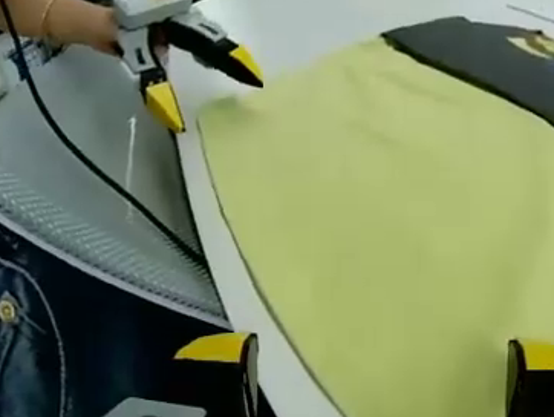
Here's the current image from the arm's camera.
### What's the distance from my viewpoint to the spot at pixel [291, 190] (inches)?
~8.5 in

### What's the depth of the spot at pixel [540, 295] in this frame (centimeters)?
~11.1 cm

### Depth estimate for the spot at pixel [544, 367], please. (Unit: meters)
~0.063 m

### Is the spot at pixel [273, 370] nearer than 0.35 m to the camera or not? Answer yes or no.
Yes

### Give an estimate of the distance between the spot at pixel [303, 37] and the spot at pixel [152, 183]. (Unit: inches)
~13.1 in

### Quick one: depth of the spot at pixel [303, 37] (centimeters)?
~44.4 cm

